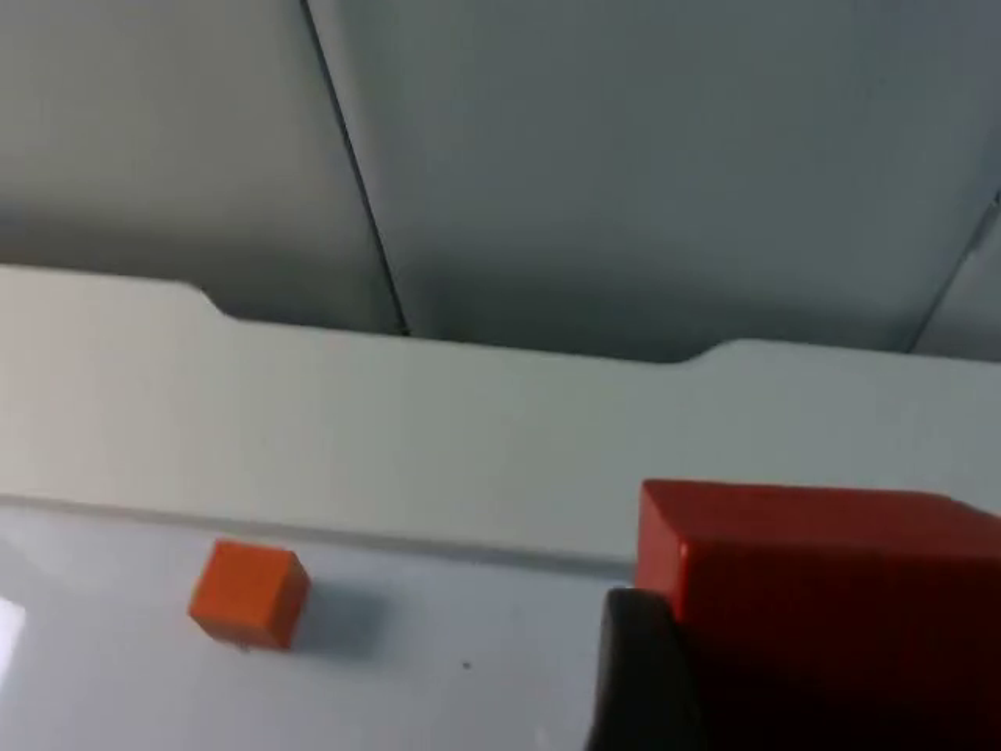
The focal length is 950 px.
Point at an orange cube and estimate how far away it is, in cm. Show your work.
Position in the image: (247, 598)
Edge pixels: (200, 581), (302, 607)
Apparent size = √((302 - 200)² + (607 - 581)²) = 105 px
True size ≈ 6.3 cm
Distance from the camera = focal length · true size / apparent size = 950 · 6.3 / 105 = 57.0 cm
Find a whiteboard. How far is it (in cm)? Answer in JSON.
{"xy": [435, 653], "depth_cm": 57.8}
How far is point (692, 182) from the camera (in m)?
0.587
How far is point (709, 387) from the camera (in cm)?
66.7
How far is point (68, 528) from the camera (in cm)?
64.2
